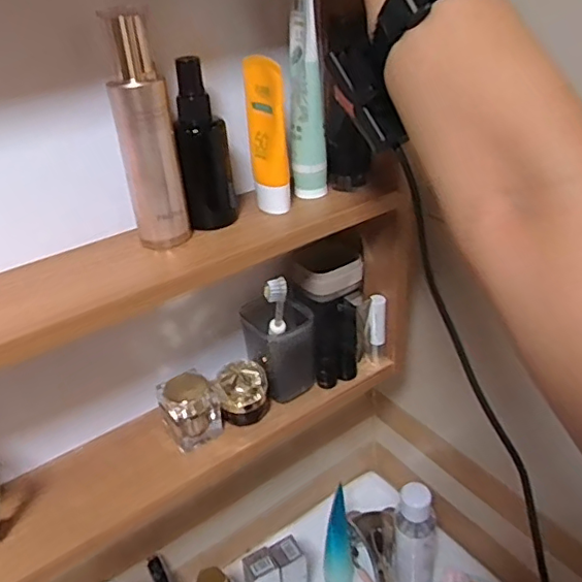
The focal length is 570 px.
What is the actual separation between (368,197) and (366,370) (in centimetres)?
19.2

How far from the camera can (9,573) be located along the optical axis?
0.468 metres

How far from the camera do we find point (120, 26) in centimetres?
38.2

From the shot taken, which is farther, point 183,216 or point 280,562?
point 280,562

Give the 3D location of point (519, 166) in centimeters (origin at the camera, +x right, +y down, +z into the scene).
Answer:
(10.3, -5.6, 25.7)

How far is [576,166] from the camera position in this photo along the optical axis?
246 mm

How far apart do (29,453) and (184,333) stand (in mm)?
176

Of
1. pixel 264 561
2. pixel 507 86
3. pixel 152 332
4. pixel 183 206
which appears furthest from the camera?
pixel 264 561

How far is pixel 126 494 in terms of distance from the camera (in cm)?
51.2

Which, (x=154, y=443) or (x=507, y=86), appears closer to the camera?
(x=507, y=86)

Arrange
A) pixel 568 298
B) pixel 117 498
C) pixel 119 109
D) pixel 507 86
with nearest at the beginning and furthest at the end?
1. pixel 568 298
2. pixel 507 86
3. pixel 119 109
4. pixel 117 498

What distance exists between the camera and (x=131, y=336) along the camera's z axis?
0.557 m

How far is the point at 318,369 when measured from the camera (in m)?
0.592

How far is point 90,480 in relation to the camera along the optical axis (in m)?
0.505

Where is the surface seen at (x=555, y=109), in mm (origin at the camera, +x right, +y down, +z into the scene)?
(117, -80, 253)

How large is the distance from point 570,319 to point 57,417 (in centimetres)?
46.6

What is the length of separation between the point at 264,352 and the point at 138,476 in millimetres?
161

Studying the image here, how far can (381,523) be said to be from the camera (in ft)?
2.753

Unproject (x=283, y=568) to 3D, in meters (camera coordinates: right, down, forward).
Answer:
(-0.010, 0.328, 0.699)

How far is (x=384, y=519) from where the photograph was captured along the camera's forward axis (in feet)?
2.736

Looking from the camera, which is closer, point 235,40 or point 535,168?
point 535,168

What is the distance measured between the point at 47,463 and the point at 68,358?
9.8 centimetres

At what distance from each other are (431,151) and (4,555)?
17.65 inches
